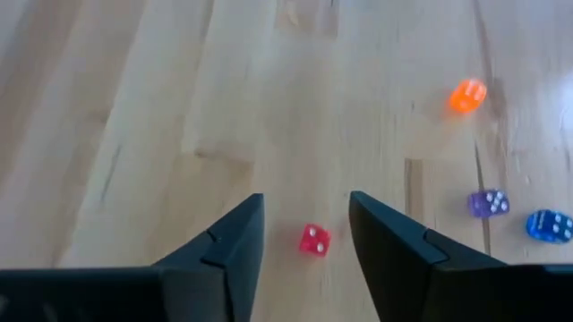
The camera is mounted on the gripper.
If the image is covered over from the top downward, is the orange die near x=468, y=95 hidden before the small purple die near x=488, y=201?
yes
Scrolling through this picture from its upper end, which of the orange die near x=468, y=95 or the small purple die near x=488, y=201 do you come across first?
the orange die
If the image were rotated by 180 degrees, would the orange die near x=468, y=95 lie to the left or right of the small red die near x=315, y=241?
left
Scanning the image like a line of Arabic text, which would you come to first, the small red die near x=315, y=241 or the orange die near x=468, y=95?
the orange die
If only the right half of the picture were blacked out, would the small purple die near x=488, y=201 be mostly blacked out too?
yes
